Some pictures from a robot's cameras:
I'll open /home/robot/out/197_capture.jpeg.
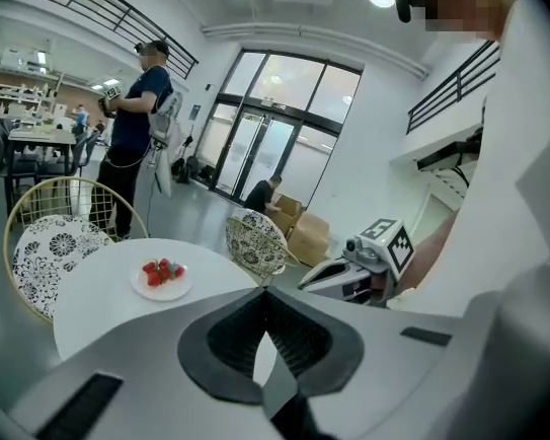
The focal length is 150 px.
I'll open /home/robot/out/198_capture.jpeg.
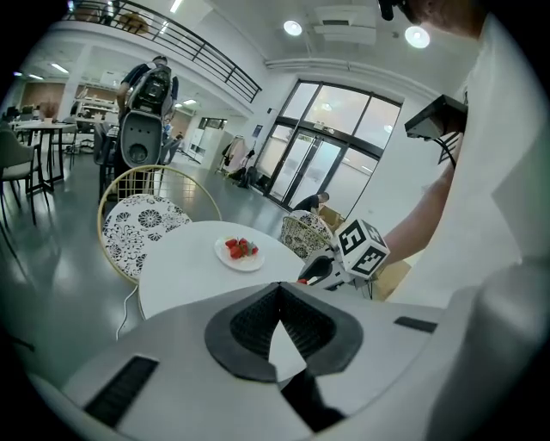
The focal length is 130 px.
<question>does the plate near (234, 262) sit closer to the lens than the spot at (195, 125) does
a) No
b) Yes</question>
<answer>b</answer>
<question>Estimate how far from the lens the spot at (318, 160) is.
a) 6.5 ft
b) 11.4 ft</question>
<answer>b</answer>
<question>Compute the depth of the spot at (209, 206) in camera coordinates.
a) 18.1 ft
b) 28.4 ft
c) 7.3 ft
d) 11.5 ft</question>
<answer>c</answer>
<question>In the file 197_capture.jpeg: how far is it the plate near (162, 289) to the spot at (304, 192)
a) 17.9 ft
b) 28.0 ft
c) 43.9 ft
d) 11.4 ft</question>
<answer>d</answer>
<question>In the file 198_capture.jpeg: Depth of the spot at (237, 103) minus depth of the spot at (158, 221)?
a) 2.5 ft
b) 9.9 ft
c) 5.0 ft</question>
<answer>b</answer>
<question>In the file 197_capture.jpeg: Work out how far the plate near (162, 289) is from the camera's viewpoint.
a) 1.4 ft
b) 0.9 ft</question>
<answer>b</answer>
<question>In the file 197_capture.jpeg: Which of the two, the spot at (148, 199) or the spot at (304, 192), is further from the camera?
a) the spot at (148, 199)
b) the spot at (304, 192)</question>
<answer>b</answer>
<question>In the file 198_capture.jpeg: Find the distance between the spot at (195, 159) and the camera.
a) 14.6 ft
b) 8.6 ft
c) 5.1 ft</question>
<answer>a</answer>
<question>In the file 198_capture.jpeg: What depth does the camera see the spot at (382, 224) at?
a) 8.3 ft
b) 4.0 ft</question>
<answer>a</answer>
